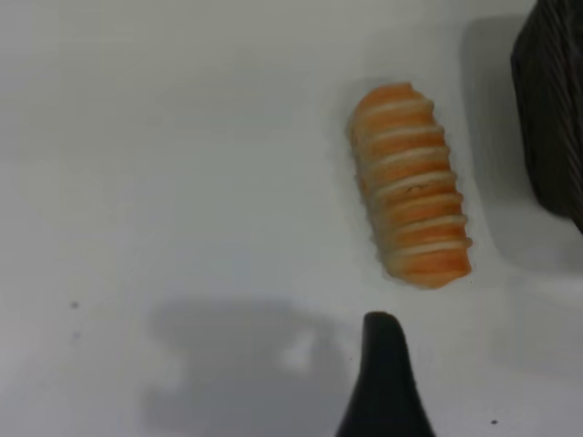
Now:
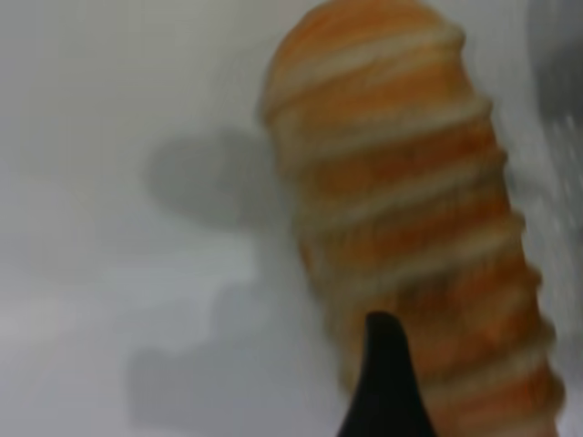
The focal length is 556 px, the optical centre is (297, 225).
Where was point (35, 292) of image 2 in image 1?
[282, 223]
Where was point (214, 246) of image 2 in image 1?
[351, 213]
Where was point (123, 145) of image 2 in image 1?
[318, 171]
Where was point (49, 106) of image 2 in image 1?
[292, 155]
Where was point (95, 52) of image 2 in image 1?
[310, 137]
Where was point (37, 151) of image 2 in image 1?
[286, 171]
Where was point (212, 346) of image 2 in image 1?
[348, 251]
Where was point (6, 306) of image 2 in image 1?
[271, 227]
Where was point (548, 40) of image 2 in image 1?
[488, 147]
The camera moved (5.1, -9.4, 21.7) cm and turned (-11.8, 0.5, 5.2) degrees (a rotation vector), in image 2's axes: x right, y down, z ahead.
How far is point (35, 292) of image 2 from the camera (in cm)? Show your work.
In image 1: (282, 223)
Lens distortion: small
With the camera's turn undone = (282, 223) rotated by (11.8, -0.5, -5.2) degrees = (271, 109)
Parallax in x = 271 - 35 = 236 px
Pixels from centre = 271 - 297 = -26 px
Depth = (focal length * move right - pixels from centre * move ahead) / parallax = (556 * 5.1 - (-26) * 21.7) / 236 = (2835.6 - (-564.2)) / 236 = 3399.8 / 236 = 14.4 cm
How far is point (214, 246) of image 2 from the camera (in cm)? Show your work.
In image 1: (351, 213)
Lens distortion: small
With the camera's turn undone = (351, 213) rotated by (11.8, -0.5, -5.2) degrees = (341, 92)
Parallax in y = 92 - 246 = -154 px
Pixels from centre = 92 - 225 = -133 px
Depth = (focal length * move down - pixels from centre * move ahead) / parallax = (556 * (-9.4) - (-133) * 21.7) / (-154) = (-5226.4 - (-2886.1)) / (-154) = -2340.3 / (-154) = 15.2 cm
